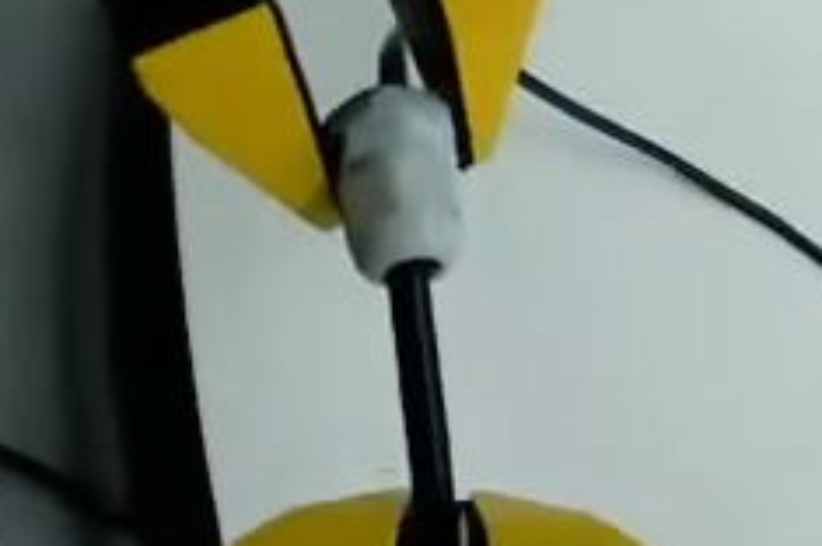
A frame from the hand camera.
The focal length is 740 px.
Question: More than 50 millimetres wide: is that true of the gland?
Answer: No

